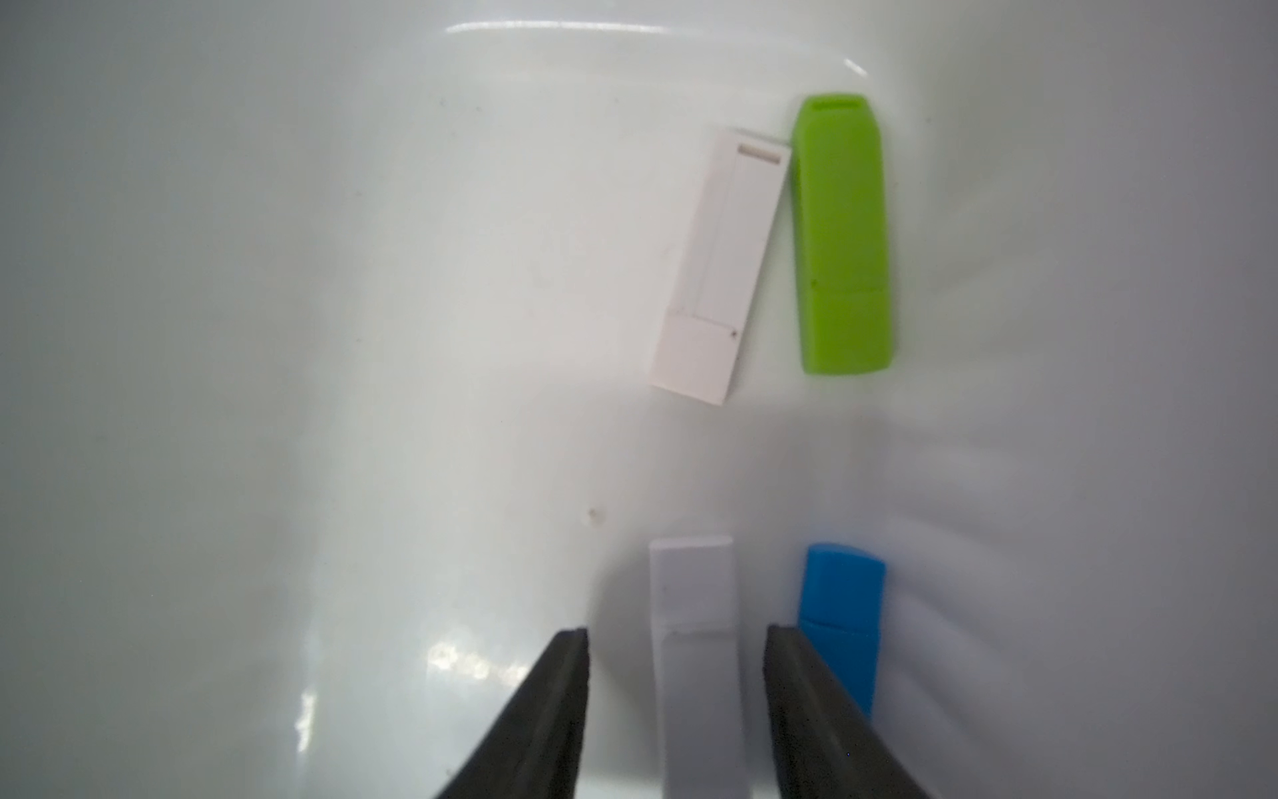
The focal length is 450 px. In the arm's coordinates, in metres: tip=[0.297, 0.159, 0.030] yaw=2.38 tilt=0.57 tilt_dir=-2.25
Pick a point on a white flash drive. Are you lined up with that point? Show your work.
White flash drive: pixel (691, 594)
Where the gripper would land: (663, 646)
Gap right in the image ≈ 0.007 m
Gap up in the image ≈ 0.010 m
Image right, in the arm's axes = (cos(yaw), sin(yaw)) = (cos(2.38), sin(2.38)) = (-0.724, 0.690)
Image up, in the arm's axes = (-sin(yaw), cos(yaw)) = (-0.690, -0.724)
Move = gap right × image right + gap up × image up = 0.007 × (-0.724, 0.690) + 0.010 × (-0.690, -0.724) = (-0.012, -0.002) m
Goal = tip + move = (0.297, 0.159) + (-0.012, -0.002) = (0.285, 0.157) m
Distance to move = √((-0.012)² + (-0.002)²) = 0.012 m
Lined up (within 0.02 m)? 0.012 < 0.02, so yes
